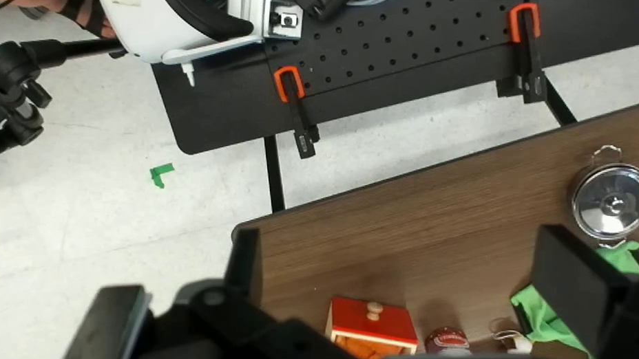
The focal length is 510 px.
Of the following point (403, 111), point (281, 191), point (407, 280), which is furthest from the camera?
point (403, 111)

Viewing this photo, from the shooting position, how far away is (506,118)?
139.5 cm

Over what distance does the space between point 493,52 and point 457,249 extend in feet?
0.912

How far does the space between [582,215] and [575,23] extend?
0.251 meters

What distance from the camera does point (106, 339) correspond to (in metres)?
0.095

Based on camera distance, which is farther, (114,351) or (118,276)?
(118,276)

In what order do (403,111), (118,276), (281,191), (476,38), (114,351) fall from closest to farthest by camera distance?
(114,351), (476,38), (281,191), (403,111), (118,276)

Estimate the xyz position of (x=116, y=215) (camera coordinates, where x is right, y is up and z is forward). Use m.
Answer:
(-0.600, -0.107, 1.487)

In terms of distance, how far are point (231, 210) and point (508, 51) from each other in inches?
38.96

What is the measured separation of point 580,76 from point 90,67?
131.4cm

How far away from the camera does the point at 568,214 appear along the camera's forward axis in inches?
28.03

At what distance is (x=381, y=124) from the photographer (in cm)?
141.6

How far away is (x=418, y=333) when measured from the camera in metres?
0.776

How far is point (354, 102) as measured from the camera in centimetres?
67.6

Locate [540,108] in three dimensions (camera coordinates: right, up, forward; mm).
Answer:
(598, 193, 1382)

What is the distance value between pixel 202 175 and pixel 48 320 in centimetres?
72.7

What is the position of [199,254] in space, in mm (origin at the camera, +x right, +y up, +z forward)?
(-361, -227, 1510)

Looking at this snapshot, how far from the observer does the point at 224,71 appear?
673 millimetres

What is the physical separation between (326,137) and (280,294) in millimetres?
729

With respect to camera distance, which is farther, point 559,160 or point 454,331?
point 454,331

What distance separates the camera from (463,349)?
2.370ft

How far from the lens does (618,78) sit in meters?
1.348

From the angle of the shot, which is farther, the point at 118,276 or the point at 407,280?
the point at 118,276
